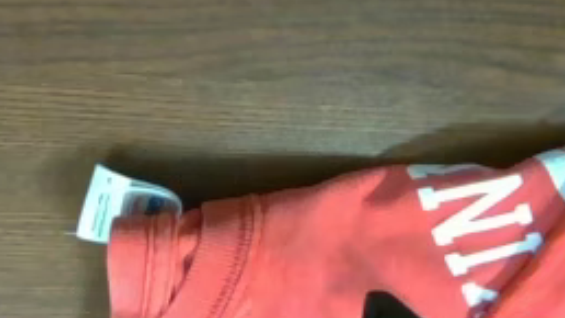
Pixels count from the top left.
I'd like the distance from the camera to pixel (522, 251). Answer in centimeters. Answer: Estimated at 30.4 centimeters.
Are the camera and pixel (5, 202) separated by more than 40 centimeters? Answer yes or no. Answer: No.
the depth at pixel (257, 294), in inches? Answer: Depth: 10.8 inches.
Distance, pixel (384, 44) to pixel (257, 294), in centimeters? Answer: About 11.0 centimeters.
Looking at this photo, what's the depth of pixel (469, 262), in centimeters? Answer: It's 30.0 centimeters away.
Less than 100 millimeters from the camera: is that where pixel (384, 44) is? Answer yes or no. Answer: No.
